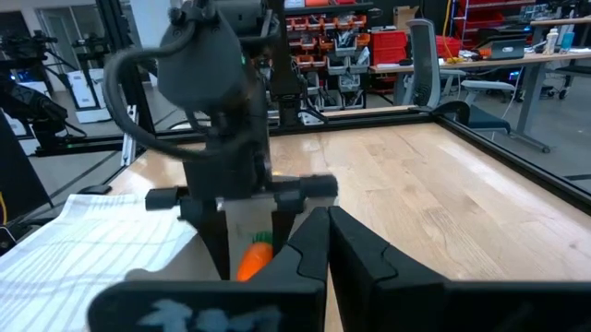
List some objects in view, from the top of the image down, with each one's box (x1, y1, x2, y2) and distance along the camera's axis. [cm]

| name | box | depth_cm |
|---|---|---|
| red storage bin | [455, 10, 504, 32] | 355.6 |
| red storage bin | [353, 15, 367, 28] | 203.1 |
| red storage bin | [292, 18, 308, 30] | 202.7 |
| gray office chair | [407, 19, 511, 133] | 182.0 |
| white bottle | [544, 29, 559, 55] | 220.1 |
| red storage bin | [372, 31, 407, 51] | 223.7 |
| red storage bin | [356, 33, 371, 47] | 211.1 |
| red storage bin | [436, 36, 462, 58] | 224.4 |
| red storage bin | [319, 36, 334, 50] | 208.9 |
| red storage bin | [372, 47, 406, 65] | 230.0 |
| wooden desk | [370, 52, 591, 74] | 210.2 |
| wooden desk | [111, 124, 591, 280] | 39.2 |
| white striped cloth | [0, 196, 195, 332] | 30.8 |

